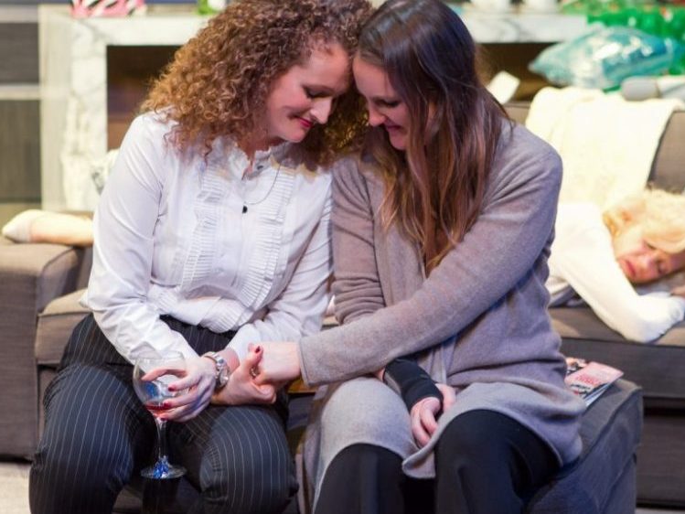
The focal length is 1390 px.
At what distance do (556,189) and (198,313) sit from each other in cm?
66

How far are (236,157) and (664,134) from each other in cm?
150

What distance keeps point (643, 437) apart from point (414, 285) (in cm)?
96

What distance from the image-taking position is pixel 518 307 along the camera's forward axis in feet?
7.63

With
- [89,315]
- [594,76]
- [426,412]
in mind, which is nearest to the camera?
[426,412]

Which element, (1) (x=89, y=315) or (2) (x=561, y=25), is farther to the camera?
(2) (x=561, y=25)

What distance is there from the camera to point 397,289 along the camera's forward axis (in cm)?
236

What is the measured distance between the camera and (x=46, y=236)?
334 cm

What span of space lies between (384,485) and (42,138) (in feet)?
10.9

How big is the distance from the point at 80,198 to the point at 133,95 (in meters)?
0.49

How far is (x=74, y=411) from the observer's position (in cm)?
225

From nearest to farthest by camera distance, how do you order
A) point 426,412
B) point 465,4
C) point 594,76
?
point 426,412 < point 594,76 < point 465,4

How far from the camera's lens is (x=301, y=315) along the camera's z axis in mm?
2494

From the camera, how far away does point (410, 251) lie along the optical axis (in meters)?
2.36

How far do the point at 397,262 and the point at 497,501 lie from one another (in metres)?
0.50

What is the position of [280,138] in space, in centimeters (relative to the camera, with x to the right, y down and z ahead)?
(-11, -21, 245)

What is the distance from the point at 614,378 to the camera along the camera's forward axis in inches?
103

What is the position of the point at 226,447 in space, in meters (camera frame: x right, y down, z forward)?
(-0.19, 0.30, 2.23)

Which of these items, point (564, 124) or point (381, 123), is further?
point (564, 124)

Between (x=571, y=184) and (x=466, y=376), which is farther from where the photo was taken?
(x=571, y=184)

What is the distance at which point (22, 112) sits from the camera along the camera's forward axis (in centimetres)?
581

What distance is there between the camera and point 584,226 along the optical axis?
310 centimetres

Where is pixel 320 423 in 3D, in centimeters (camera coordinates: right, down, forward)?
(-4, 27, 230)
